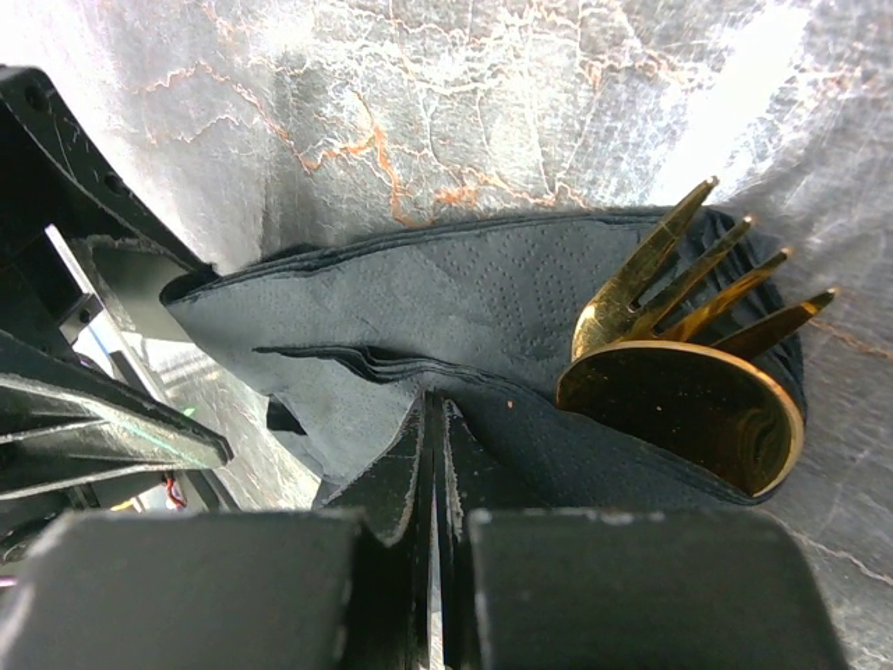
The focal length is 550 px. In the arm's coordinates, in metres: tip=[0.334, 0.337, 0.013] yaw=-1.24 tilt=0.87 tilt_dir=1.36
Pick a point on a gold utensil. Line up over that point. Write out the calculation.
Gold utensil: pixel (692, 398)
Going straight down, the gripper lands at: (450, 405)
Error right in the picture ≈ 0.065 m
Error up in the picture ≈ 0.038 m
Picture right, in the arm's axes = (cos(yaw), sin(yaw)) = (cos(-1.24), sin(-1.24)) = (0.325, -0.946)
Picture up, in the arm's axes = (-sin(yaw), cos(yaw)) = (0.946, 0.325)
Move = error right * picture right + error up * picture up = 0.065 * (0.325, -0.946) + 0.038 * (0.946, 0.325) = (0.057, -0.049) m
Goal = tip + move = (0.334, 0.337) + (0.057, -0.049) = (0.391, 0.288) m
Length of the move = sqrt(0.057^2 + (-0.049)^2) = 0.075 m
Lined up already (within 0.02 m)? 0.075 >= 0.02, so no
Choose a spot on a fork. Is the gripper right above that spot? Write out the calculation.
Fork: pixel (611, 317)
Going straight down, the gripper lands at: (450, 405)
Error right in the picture ≈ 0.048 m
Error up in the picture ≈ 0.046 m
Picture right, in the arm's axes = (cos(yaw), sin(yaw)) = (cos(-1.24), sin(-1.24)) = (0.325, -0.946)
Picture up, in the arm's axes = (-sin(yaw), cos(yaw)) = (0.946, 0.325)
Move = error right * picture right + error up * picture up = 0.048 * (0.325, -0.946) + 0.046 * (0.946, 0.325) = (0.059, -0.030) m
Goal = tip + move = (0.334, 0.337) + (0.059, -0.030) = (0.393, 0.307) m
Length of the move = sqrt(0.059^2 + (-0.030)^2) = 0.066 m
Lined up (within 0.02 m)? 0.066 >= 0.02, so no
